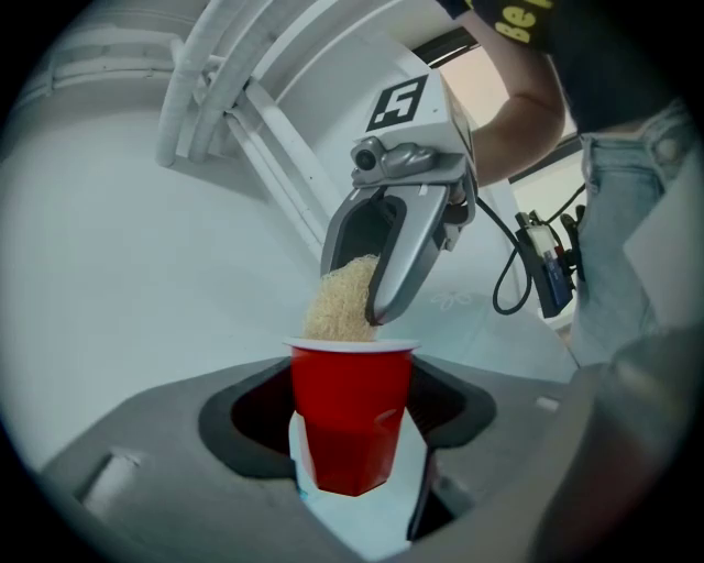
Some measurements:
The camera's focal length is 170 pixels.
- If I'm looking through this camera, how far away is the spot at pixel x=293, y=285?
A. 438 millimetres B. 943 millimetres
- B.
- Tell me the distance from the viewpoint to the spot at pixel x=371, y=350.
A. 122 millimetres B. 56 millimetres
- B.
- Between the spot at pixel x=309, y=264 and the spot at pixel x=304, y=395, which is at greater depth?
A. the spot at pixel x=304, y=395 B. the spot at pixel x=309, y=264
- B.
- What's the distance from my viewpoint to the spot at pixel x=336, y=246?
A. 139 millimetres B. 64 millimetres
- A.
